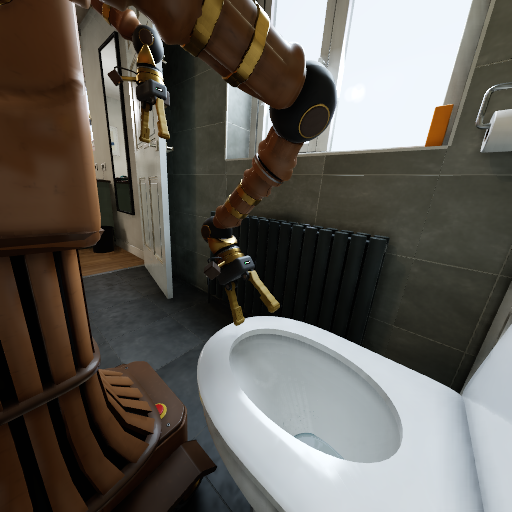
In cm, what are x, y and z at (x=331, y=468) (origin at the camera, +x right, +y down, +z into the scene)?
(9.7, 27.2, 26.6)

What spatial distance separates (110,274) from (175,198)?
0.882 meters

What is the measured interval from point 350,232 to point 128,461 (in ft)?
2.910

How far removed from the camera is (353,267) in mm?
750

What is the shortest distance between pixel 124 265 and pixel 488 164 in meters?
2.416

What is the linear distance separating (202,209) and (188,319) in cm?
73.1

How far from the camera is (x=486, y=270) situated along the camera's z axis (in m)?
0.629

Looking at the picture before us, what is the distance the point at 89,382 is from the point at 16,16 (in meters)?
0.469

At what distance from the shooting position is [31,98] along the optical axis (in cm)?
20.6

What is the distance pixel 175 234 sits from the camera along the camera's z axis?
171.9 cm

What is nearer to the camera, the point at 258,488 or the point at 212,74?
the point at 258,488

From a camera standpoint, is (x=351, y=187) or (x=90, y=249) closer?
(x=351, y=187)

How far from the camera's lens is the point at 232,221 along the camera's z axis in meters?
0.438

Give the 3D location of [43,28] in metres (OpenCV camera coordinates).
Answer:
(-0.210, -0.225, 0.205)

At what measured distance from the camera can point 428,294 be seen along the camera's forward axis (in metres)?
0.729

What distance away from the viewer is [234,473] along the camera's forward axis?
29.1 cm

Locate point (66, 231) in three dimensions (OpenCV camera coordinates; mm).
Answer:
(-226, -29, 247)

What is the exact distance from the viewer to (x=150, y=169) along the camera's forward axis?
1.385 m

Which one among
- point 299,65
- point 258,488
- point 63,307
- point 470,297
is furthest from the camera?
point 470,297

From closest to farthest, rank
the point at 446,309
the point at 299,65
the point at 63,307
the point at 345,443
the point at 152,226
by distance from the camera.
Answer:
the point at 299,65 → the point at 63,307 → the point at 345,443 → the point at 446,309 → the point at 152,226

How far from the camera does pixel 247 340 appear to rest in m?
0.538

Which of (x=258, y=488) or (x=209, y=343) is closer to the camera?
(x=258, y=488)

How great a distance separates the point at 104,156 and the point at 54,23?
111.31 inches
